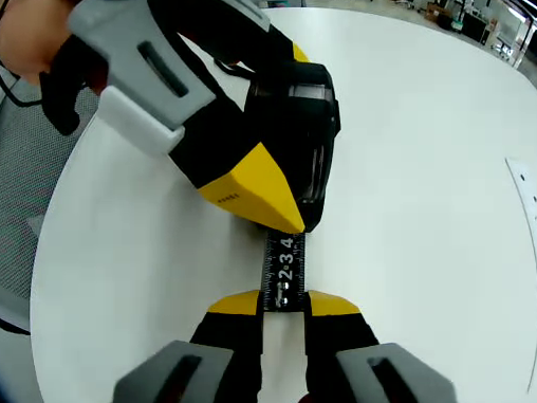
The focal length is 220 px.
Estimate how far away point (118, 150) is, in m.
0.194
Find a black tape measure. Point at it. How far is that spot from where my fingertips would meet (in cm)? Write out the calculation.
Where the fingertips would meet: at (293, 288), depth ≈ 12.5 cm
Black tape measure: at (283, 287), depth ≈ 11.3 cm
Ahead = object depth - fingertip depth = 11.3 - 12.5 = -1.2 cm
Right of the fingertips ≈ -0.6 cm
Down from the fingertips ≈ -0.7 cm
Straight-line distance = sqrt(ahead^2 + right^2 + down^2) = sqrt((-1.2)^2 + (-0.6)^2 + (-0.7)^2) = 1.5 cm
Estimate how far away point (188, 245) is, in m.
0.144
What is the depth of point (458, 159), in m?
0.177
